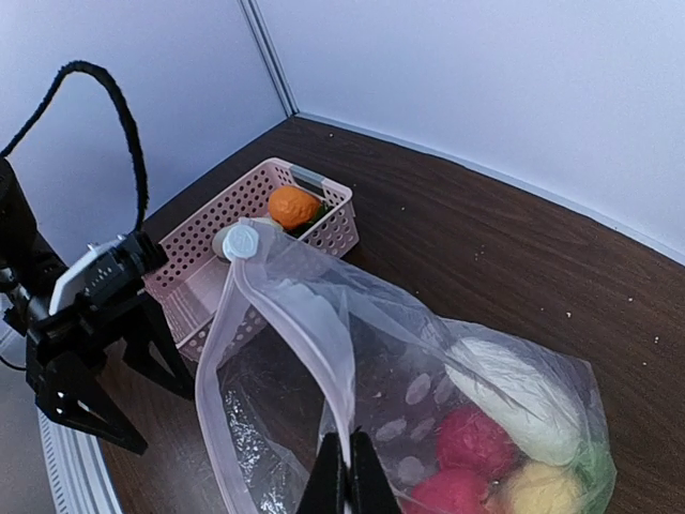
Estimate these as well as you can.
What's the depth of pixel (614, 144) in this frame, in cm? 35.7 cm.
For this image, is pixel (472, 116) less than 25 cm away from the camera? No.
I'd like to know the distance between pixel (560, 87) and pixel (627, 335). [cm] 30.9 cm.
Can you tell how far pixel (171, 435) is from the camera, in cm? 37.3 cm.
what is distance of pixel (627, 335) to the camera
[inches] 12.0 in.
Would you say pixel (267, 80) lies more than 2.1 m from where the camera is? No.
